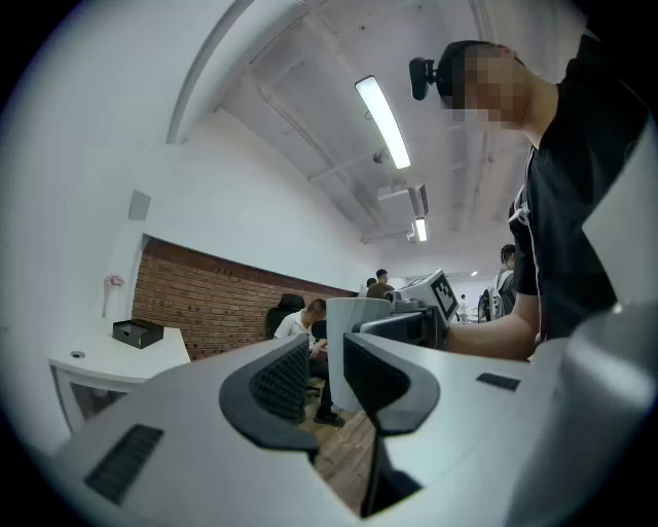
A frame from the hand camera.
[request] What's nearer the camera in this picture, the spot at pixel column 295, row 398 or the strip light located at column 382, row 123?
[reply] I'd say the spot at pixel column 295, row 398.
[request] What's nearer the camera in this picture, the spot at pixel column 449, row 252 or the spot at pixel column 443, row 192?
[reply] I'd say the spot at pixel column 443, row 192.
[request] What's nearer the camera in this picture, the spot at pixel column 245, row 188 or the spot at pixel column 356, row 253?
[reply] I'd say the spot at pixel column 245, row 188.
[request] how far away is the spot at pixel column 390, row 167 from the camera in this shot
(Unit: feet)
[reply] Somewhere near 7.1ft.
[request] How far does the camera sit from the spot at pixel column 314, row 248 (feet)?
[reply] 7.6ft or so.
